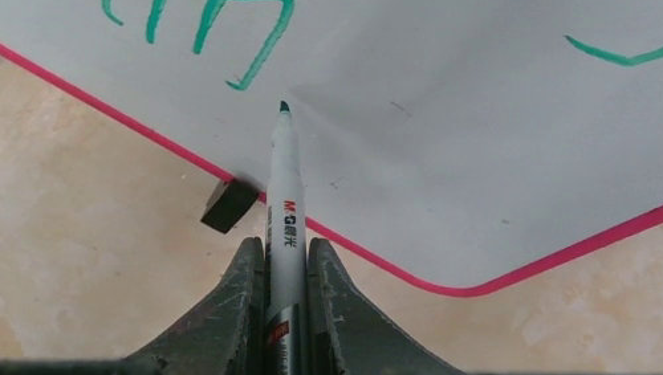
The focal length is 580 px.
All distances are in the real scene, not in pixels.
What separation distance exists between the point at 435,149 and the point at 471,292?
0.10 meters

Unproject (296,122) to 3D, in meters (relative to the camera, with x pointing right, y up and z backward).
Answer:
(-0.013, 0.023, -0.201)

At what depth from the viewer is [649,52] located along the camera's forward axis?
14.3cm

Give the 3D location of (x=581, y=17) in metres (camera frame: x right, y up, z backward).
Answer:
(0.061, 0.042, -0.141)

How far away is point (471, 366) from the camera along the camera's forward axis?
30.8cm

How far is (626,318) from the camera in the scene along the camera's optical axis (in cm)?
31.9

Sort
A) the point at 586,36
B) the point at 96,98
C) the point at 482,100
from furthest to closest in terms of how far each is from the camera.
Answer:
the point at 96,98 > the point at 482,100 > the point at 586,36

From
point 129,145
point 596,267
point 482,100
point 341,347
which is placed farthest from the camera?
point 596,267

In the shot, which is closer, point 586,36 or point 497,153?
point 586,36

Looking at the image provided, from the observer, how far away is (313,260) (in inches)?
4.70

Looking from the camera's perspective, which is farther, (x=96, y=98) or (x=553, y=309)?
(x=553, y=309)

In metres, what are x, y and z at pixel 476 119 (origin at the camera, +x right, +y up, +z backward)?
(0.044, 0.021, -0.177)

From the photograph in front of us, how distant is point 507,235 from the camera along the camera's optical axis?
0.718 feet

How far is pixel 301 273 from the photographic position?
111 mm

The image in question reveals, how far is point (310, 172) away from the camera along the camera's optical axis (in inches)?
8.76

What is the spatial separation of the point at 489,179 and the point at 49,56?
0.548 feet

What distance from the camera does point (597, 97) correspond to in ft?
0.52

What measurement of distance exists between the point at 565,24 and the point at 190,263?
196 mm

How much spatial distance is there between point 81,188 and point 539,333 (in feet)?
0.80

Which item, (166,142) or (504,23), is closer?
(504,23)

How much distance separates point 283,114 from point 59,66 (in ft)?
0.33

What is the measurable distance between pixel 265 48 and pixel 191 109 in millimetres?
50

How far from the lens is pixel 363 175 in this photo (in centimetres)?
21.4
